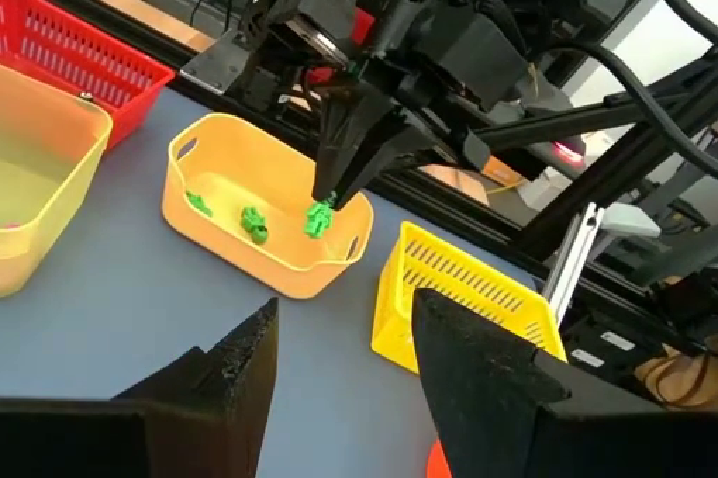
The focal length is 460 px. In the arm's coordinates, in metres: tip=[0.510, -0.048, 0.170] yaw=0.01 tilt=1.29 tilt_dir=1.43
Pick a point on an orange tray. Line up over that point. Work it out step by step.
Orange tray: at (261, 203)
Spot straight below the gripper: below the picture
Gap right in the picture ≈ 0.032 m
Gap up in the picture ≈ 0.256 m
Picture right, in the arm's axes = (cos(yaw), sin(yaw)) = (cos(0.01), sin(0.01)) = (1.000, 0.010)
Picture up, in the arm's axes = (-sin(yaw), cos(yaw)) = (-0.010, 1.000)
Move = gap right · picture right + gap up · picture up = 0.032 · (1.000, 0.010) + 0.256 · (-0.010, 1.000) = (0.029, 0.256) m
Goal = tip + move = (0.510, -0.048) + (0.029, 0.256) = (0.539, 0.208) m
Distance to move = √(0.029² + 0.256²) = 0.258 m
Lined up before moving (within 0.02 m)? 0.258 ≥ 0.02, so no
